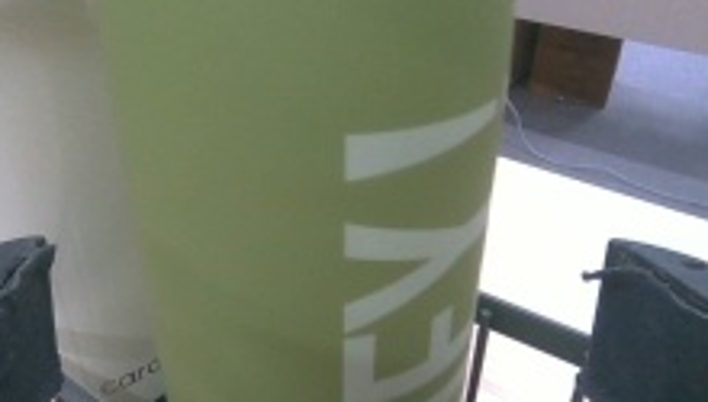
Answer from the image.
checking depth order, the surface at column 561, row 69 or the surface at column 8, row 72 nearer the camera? the surface at column 8, row 72
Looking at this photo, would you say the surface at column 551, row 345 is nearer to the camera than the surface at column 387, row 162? no
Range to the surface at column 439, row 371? roughly 13.4 cm
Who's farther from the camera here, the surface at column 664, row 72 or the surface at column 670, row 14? the surface at column 664, row 72
